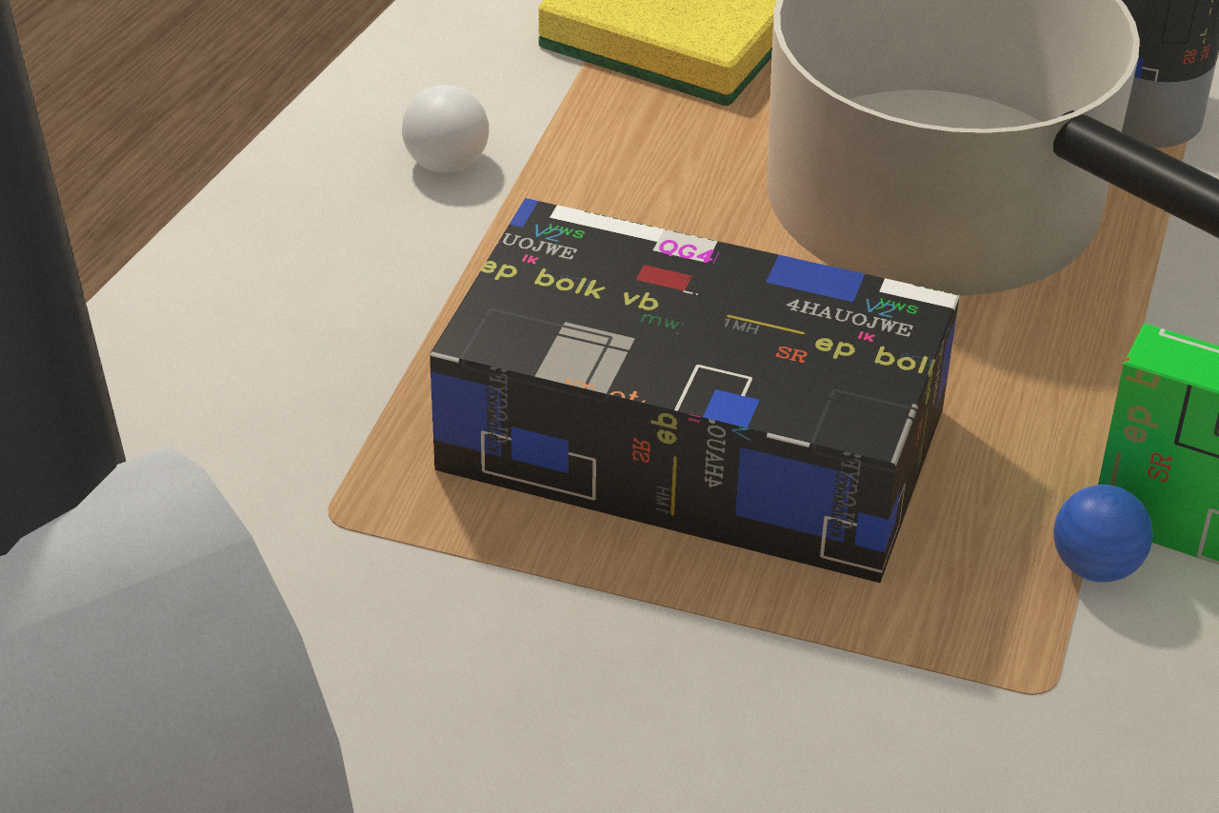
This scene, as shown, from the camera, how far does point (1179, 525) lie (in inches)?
39.47

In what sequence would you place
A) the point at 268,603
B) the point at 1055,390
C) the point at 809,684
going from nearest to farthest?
the point at 268,603, the point at 809,684, the point at 1055,390

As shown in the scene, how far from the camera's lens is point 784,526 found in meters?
0.993

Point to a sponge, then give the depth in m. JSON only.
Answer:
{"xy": [666, 40], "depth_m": 1.242}

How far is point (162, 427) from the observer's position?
1059mm

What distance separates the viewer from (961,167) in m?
1.083

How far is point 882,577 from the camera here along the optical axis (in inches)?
39.25

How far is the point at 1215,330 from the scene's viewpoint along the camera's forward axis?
44.10 inches

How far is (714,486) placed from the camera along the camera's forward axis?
0.991 metres

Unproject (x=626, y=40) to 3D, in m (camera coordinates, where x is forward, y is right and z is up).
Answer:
(1.250, 0.009, 0.188)

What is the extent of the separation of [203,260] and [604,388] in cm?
25.9

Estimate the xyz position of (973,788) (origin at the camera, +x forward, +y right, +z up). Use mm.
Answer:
(918, 138, -145)

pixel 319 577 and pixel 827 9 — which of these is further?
pixel 827 9

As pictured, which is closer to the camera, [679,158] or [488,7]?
[679,158]

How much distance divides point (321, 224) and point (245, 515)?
20.0cm

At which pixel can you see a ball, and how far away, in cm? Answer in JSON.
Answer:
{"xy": [1103, 533], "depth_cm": 97.2}

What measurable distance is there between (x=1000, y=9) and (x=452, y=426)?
38.5 centimetres

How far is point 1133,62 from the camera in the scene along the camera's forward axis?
111.2 centimetres
